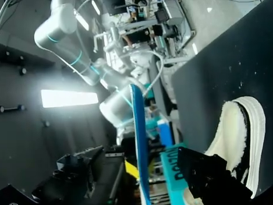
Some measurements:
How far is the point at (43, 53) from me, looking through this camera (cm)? That's 197.8 cm.
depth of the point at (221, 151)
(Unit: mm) I'd estimate 169 mm.
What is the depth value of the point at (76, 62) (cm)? 54.3 cm from the camera.
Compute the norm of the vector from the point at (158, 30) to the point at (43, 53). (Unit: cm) Roughly 247.8 cm.
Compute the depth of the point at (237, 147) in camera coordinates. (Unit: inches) Roughly 4.9 in.
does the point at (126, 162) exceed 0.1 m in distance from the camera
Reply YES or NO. YES
